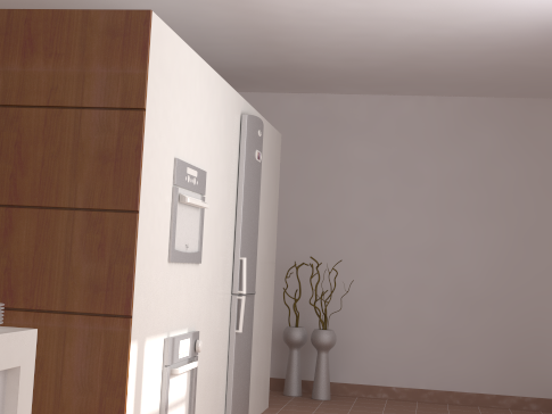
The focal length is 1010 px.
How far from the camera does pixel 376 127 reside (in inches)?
335

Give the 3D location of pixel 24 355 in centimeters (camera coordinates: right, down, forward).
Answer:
(-73, 43, 292)

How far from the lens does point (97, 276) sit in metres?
3.89

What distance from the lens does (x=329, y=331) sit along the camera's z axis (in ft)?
26.4

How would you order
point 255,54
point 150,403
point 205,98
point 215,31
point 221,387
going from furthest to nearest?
point 255,54, point 215,31, point 221,387, point 205,98, point 150,403

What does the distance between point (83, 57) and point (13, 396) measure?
1553 millimetres

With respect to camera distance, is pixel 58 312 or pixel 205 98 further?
pixel 205 98

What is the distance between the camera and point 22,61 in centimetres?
399

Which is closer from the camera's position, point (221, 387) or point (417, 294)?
point (221, 387)

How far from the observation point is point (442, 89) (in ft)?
26.6

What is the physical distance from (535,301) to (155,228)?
487 centimetres

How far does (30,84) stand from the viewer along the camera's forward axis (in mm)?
3976

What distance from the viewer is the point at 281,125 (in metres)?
8.62

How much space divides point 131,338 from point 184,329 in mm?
880

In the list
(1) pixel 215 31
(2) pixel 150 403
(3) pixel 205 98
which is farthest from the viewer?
(1) pixel 215 31

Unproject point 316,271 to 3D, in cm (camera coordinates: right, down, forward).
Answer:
(34, 53, 850)

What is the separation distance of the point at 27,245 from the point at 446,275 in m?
5.02

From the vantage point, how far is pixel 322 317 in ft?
26.7

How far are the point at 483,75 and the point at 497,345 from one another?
7.30 ft

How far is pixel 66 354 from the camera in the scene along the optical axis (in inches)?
153

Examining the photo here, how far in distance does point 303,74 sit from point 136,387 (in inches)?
166

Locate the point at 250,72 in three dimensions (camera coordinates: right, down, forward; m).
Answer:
(-0.19, -1.04, 7.76)

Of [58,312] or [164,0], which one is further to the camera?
[164,0]
